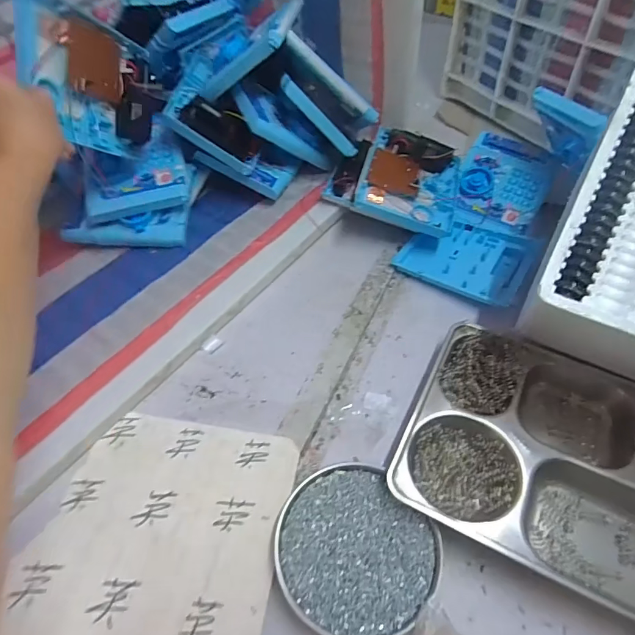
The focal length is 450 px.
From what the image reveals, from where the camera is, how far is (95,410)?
461 millimetres

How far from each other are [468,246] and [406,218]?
9.8 centimetres

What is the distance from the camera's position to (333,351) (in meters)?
0.521

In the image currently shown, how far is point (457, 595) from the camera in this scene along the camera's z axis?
370 mm

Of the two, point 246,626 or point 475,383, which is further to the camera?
point 475,383

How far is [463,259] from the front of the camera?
1.972 ft

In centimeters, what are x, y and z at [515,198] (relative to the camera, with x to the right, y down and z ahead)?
(28.9, -17.4, 65.0)

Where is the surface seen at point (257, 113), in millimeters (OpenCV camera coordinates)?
(-79, -269, 590)

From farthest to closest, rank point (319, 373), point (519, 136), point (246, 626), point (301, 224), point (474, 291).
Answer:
point (519, 136), point (301, 224), point (474, 291), point (319, 373), point (246, 626)

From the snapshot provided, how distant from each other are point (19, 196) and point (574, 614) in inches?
21.14

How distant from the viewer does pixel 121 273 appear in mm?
583

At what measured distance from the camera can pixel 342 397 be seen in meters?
0.486

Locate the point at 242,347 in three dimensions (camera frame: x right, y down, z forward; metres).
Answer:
(-0.089, 0.035, 0.528)

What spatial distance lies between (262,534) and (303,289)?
0.294 metres

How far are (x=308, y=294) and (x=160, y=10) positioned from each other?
1.385 feet

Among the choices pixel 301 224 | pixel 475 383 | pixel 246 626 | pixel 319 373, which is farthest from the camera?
pixel 301 224

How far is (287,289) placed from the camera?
1.888ft

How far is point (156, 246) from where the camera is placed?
1.971 ft

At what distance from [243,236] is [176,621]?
1.435 feet

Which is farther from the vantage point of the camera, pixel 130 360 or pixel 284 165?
pixel 284 165

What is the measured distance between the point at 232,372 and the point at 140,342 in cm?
11.3

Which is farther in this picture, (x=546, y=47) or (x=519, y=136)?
(x=519, y=136)

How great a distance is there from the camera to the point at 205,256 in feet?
1.936
